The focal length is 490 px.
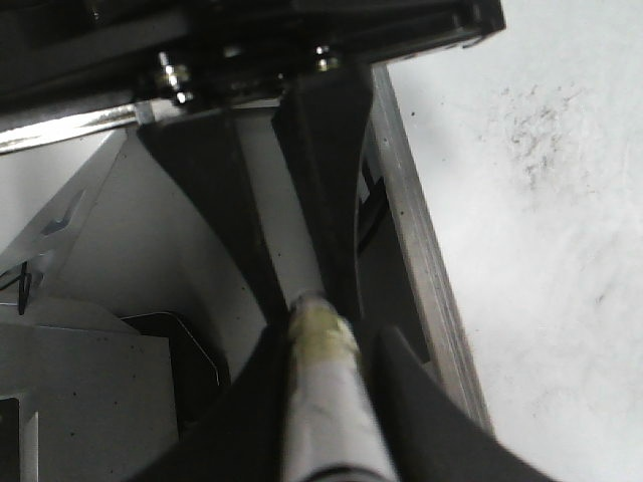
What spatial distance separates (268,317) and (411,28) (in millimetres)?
92

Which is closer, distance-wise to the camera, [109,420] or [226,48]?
[226,48]

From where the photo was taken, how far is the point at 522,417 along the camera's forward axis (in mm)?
221

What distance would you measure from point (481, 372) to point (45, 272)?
1.353 ft

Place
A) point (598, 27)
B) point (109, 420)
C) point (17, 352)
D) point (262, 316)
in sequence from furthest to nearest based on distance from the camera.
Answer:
point (262, 316)
point (109, 420)
point (17, 352)
point (598, 27)

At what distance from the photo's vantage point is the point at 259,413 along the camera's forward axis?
0.079m

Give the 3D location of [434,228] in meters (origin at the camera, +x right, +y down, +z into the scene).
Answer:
(0.059, -0.001, 0.266)

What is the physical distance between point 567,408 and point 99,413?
54.7 cm

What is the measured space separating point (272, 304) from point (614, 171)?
0.170 m

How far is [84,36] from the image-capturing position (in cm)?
11.5

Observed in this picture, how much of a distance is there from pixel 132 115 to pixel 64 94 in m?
0.018

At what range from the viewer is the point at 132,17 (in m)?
0.115

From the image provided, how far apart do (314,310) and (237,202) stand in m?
0.034

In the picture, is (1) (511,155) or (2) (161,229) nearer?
(1) (511,155)

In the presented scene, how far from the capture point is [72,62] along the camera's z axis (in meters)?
0.117

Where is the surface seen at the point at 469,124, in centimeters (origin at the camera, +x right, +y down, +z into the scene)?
(7.8, -5.7, 26.6)

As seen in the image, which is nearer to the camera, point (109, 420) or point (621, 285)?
point (621, 285)

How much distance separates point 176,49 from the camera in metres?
0.117

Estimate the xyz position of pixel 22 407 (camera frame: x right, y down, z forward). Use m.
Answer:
(-0.289, 0.169, 0.474)

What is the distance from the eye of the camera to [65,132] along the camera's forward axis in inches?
5.37

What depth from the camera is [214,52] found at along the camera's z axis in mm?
121

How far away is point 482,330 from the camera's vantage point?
240mm

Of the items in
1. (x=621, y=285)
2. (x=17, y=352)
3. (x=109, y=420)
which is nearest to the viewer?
(x=621, y=285)
